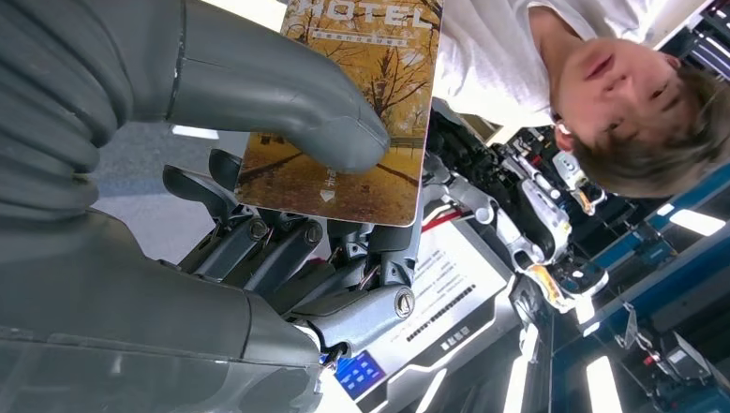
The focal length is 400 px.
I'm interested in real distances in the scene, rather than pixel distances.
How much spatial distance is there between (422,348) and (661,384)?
14.775ft

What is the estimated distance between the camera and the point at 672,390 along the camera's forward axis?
1.76m

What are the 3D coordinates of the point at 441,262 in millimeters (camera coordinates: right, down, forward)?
(1183, 866, 6170)

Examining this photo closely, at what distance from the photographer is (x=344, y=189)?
0.403 ft

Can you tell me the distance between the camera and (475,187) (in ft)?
6.15

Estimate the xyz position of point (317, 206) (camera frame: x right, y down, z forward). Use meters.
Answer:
(-0.014, 0.000, 0.122)

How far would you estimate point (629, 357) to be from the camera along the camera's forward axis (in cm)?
193.8

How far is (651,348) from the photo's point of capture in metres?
1.80

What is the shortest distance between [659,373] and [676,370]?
0.461 ft

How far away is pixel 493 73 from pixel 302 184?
53.7cm

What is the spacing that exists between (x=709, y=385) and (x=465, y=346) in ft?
15.07

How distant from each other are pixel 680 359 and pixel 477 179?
118.1cm

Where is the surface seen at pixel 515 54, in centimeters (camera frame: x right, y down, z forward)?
(21.6, -21.8, 57.3)

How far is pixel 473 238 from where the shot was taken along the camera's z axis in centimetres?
617.9

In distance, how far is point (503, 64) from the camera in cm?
57.9

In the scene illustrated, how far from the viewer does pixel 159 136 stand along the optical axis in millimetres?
1652

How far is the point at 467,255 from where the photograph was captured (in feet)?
20.20

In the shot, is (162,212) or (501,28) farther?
(162,212)

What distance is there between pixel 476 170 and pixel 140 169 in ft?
4.95
